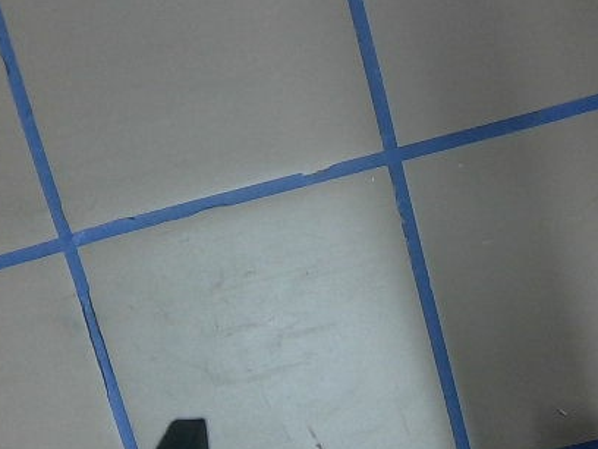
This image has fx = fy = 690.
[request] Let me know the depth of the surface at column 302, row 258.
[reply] The camera is 481 mm from the surface at column 302, row 258.
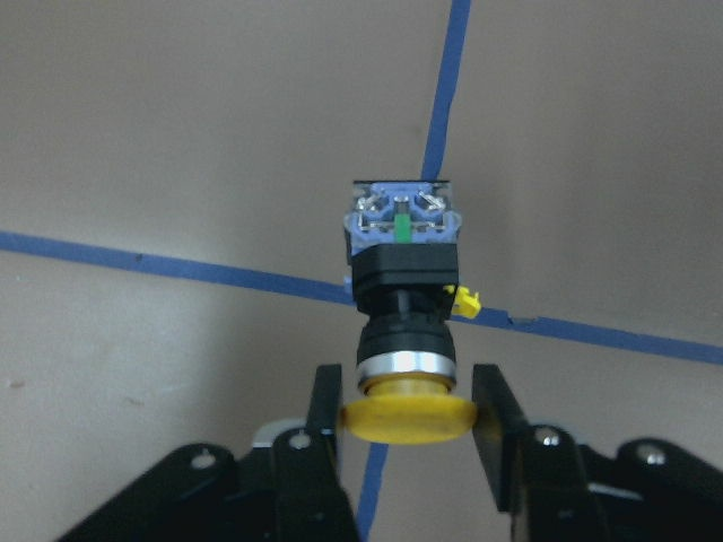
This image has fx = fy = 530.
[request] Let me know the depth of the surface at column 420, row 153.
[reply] The camera is 272 mm from the surface at column 420, row 153.
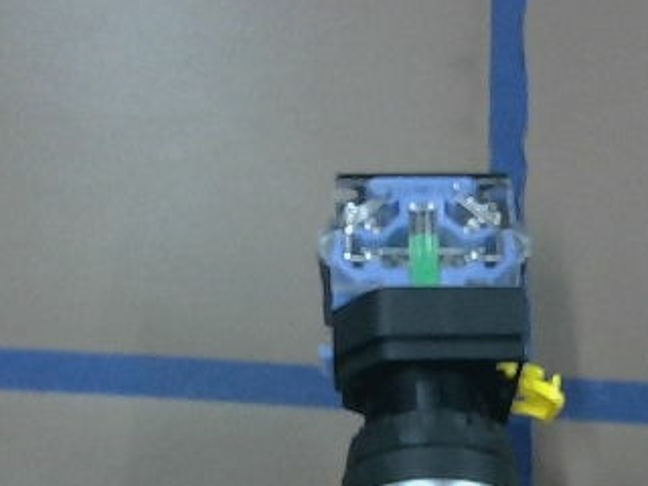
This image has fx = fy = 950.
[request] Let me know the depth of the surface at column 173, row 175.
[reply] The camera is 237 mm from the surface at column 173, row 175.
